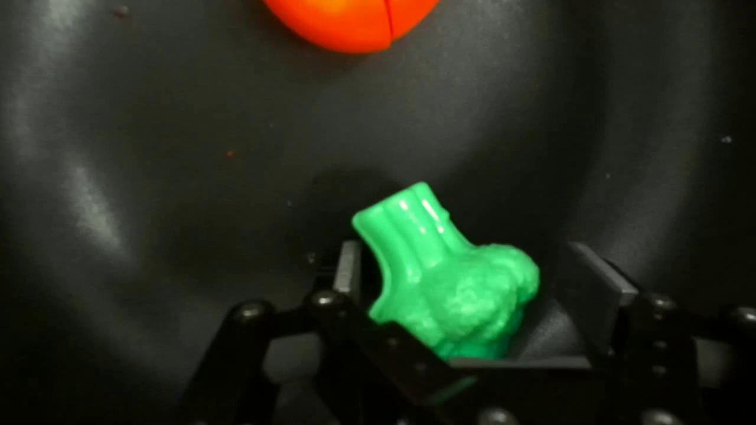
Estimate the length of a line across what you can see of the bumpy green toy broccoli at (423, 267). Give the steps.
True span ≈ 6.5 cm
Edges: (353, 218), (514, 332)
Span in the image = √((514 - 353)² + (332 - 218)²) = 197 px
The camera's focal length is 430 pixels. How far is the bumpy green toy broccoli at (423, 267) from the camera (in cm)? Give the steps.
Depth = focal length · true span / span in the image = 430 · 6.5 / 197 = 14.2 cm
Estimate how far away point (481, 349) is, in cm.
13.6
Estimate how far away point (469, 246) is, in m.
0.150
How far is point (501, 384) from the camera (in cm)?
9.1
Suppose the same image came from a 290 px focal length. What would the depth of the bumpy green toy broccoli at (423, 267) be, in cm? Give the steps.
Depth = focal length · true span / span in the image = 290 · 6.5 / 197 = 9.6 cm
